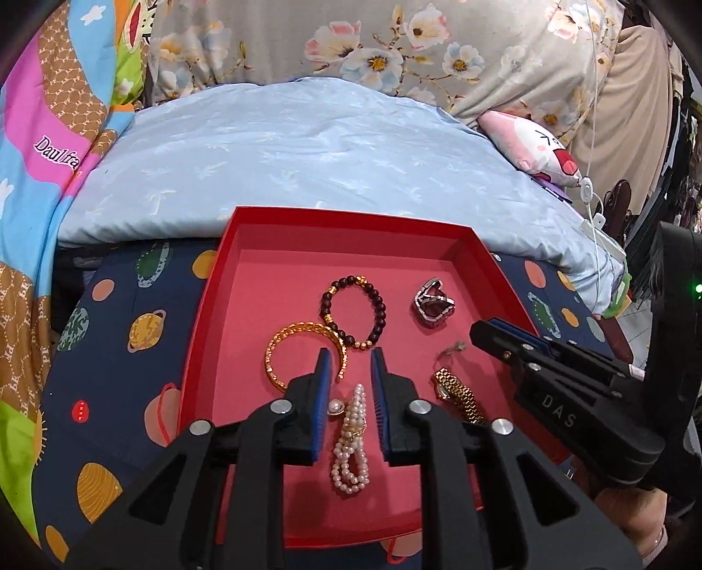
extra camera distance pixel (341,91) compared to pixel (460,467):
69 cm
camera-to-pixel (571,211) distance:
60 cm
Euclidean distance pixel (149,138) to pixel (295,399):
54 cm
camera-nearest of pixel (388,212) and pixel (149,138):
Pixel (388,212)
